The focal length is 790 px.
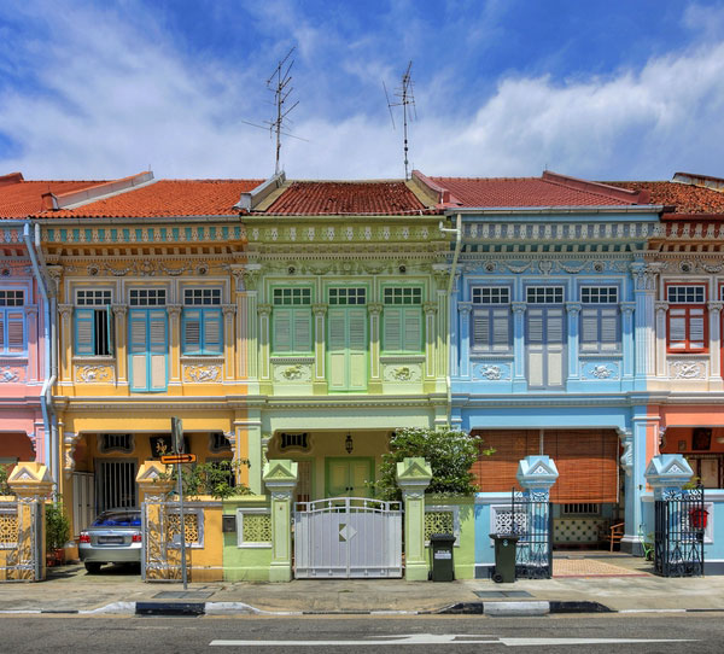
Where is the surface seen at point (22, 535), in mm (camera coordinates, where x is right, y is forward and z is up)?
(-6015, 13914, -3686)

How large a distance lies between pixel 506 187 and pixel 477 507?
11.1m

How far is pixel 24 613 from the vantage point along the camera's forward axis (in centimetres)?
1128

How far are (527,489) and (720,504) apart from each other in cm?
348

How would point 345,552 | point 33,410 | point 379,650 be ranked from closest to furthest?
point 379,650 < point 345,552 < point 33,410

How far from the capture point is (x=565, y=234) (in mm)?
17453

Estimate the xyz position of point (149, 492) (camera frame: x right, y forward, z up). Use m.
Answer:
(-3.72, 13.71, -2.90)

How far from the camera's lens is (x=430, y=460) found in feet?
49.5

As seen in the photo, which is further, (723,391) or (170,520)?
(723,391)

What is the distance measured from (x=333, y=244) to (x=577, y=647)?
10.5m

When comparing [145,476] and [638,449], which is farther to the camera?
[638,449]

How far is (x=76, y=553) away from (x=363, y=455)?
271 inches

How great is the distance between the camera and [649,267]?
17.7 meters

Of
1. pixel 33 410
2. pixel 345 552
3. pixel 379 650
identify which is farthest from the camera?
pixel 33 410

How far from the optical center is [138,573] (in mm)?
15227

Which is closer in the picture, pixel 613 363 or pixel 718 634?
pixel 718 634

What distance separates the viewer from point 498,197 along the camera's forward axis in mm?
19656

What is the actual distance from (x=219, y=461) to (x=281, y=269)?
16.8ft

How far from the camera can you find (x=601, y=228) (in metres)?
17.4

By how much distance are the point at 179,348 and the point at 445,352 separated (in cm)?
601

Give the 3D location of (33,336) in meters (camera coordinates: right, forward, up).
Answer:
(-7.37, 17.61, -0.20)

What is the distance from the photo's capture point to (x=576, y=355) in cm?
1778

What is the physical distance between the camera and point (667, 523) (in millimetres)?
13906
